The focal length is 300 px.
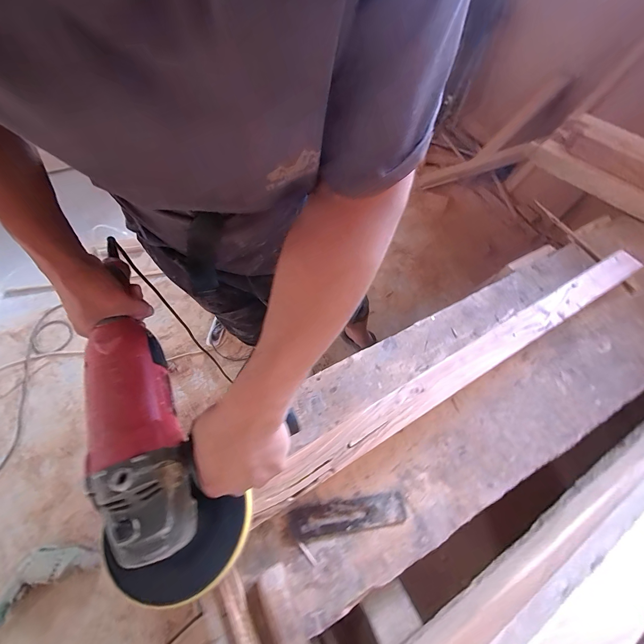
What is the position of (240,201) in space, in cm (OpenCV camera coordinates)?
(-5.9, -8.8, 21.7)

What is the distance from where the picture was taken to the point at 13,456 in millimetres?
1090

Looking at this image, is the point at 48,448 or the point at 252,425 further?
the point at 48,448

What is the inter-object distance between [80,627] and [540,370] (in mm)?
1390

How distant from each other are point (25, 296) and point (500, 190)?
2.784m

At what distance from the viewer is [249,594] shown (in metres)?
0.389

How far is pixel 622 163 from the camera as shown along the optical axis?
856 millimetres

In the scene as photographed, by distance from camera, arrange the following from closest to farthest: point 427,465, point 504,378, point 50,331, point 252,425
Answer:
1. point 252,425
2. point 427,465
3. point 504,378
4. point 50,331

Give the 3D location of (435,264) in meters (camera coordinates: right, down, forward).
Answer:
(0.593, -0.300, 1.560)

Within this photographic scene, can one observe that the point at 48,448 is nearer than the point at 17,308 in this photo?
Yes

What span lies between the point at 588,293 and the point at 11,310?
210.3 cm

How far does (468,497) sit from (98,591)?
1.156 m

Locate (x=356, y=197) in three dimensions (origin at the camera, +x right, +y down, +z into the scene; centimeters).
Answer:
(2.6, -9.1, 21.8)

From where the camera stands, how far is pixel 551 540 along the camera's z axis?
0.414 meters

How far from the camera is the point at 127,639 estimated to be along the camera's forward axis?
853 mm

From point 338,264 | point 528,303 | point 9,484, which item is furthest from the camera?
point 9,484

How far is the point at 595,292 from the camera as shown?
587 mm

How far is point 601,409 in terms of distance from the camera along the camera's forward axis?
0.545m

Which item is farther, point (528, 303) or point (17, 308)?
point (17, 308)

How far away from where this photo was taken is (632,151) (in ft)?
2.844

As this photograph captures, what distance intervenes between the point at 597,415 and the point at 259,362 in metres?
0.633

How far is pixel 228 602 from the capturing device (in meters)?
0.381

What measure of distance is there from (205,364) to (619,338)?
1.321 m
